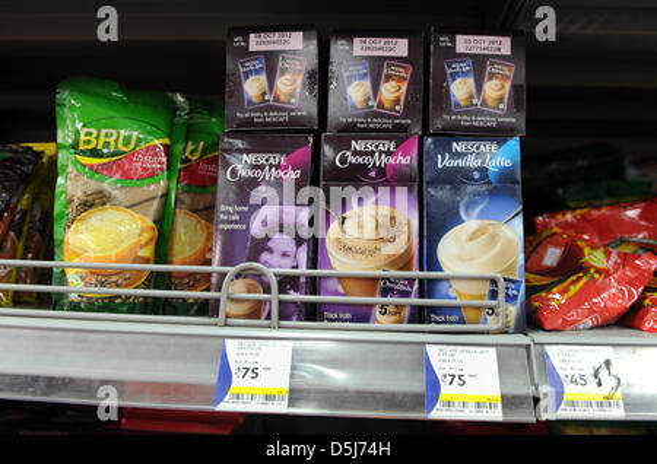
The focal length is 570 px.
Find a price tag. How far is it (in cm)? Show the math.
Position in the image: (584, 383)
Edges: (551, 346), (616, 418)
Apparent span = √((616 - 551)² + (418 - 346)²) = 97 px
Actual span ≈ 6.6 cm
Depth = focal length × actual span / apparent span = 570 × 6.6 / 97 = 38.8 cm
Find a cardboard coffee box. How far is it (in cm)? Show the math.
Position in the image: (473, 228)
Edges: (469, 137), (479, 323)
Apparent span = √((479 - 469)² + (323 - 137)²) = 186 px
Actual span ≈ 14.1 cm
Depth = focal length × actual span / apparent span = 570 × 14.1 / 186 = 43.2 cm
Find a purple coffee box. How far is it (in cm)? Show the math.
Position in the image: (370, 223)
Edges: (367, 323), (371, 134)
Apparent span = √((371 - 367)² + (323 - 134)²) = 189 px
Actual span ≈ 14.5 cm
Depth = focal length × actual span / apparent span = 570 × 14.5 / 189 = 43.7 cm
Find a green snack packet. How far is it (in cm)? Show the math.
Position in the image: (114, 188)
Edges: (105, 311), (123, 86)
Apparent span = √((123 - 105)² + (311 - 86)²) = 226 px
Actual span ≈ 19.6 cm
Depth = focal length × actual span / apparent span = 570 × 19.6 / 226 = 49.4 cm
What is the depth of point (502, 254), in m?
0.43
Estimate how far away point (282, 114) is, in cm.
45.5
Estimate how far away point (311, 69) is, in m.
0.46
